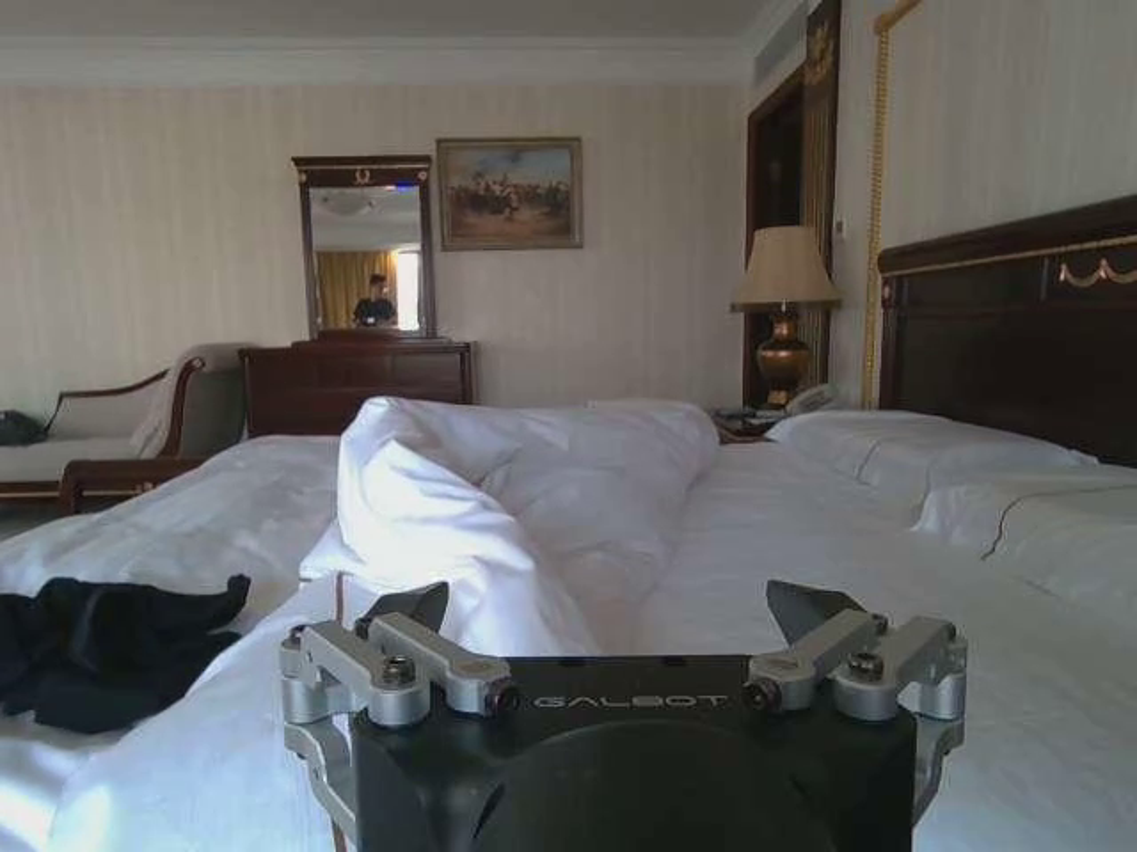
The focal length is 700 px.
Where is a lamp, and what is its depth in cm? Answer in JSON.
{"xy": [787, 274], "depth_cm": 266.9}
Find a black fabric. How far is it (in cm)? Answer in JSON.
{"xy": [96, 655], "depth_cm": 61.9}
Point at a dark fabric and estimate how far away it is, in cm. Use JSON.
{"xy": [22, 430], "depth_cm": 365.7}
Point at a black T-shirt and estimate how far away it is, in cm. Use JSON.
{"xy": [373, 311], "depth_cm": 393.3}
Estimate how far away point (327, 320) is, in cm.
391.8
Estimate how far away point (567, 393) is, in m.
4.101
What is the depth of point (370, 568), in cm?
62.0
